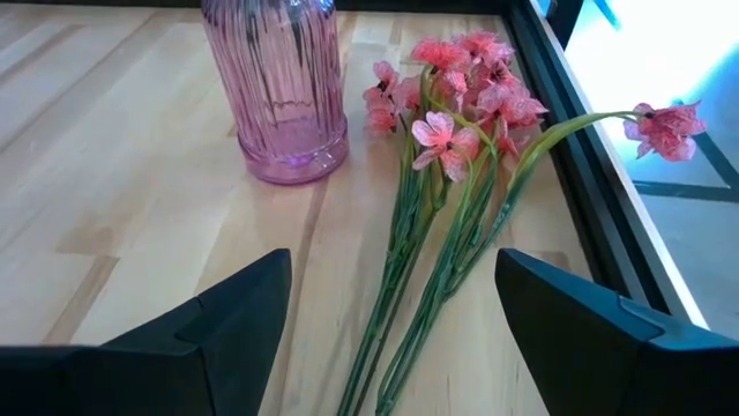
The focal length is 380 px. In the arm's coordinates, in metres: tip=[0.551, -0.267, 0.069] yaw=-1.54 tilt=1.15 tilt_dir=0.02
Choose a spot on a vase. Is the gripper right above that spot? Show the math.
Vase: at (270, 35)
Where the gripper would land: (390, 351)
Gap right in the image ≈ -0.054 m
Gap up in the image ≈ 0.101 m
Image right, in the arm's axes = (cos(yaw), sin(yaw)) = (cos(-1.54), sin(-1.54)) = (0.031, -1.000)
Image up, in the arm's axes = (-sin(yaw), cos(yaw)) = (1.000, 0.031)
Move = gap right × image right + gap up × image up = -0.054 × (0.031, -1.000) + 0.101 × (1.000, 0.031) = (0.099, 0.057) m
Goal = tip + move = (0.551, -0.267) + (0.099, 0.057) = (0.650, -0.210) m
Distance to move = √(0.099² + 0.057²) = 0.114 m
Lined up (within 0.02 m)? 0.114 ≥ 0.02, so no
